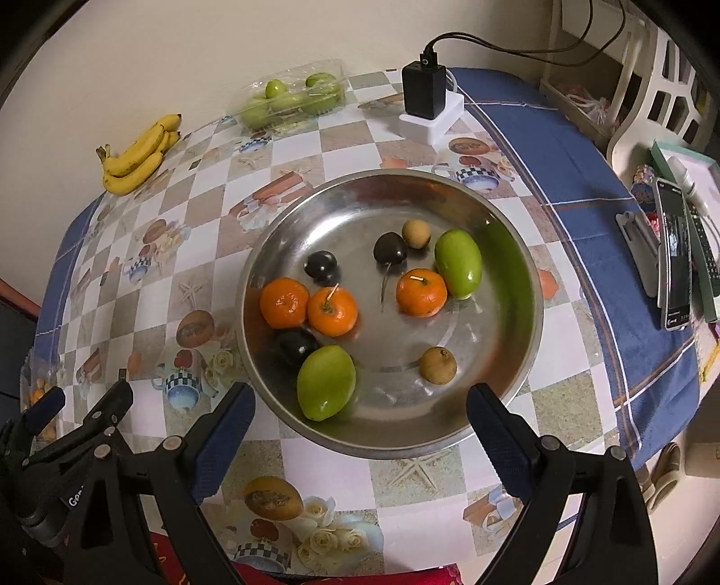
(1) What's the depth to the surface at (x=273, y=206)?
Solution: About 28 cm.
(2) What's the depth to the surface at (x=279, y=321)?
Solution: About 20 cm.
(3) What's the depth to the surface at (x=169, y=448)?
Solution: About 6 cm.
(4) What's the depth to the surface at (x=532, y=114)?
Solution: About 29 cm.
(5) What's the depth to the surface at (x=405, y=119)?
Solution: About 26 cm.
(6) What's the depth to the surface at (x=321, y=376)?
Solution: About 17 cm.
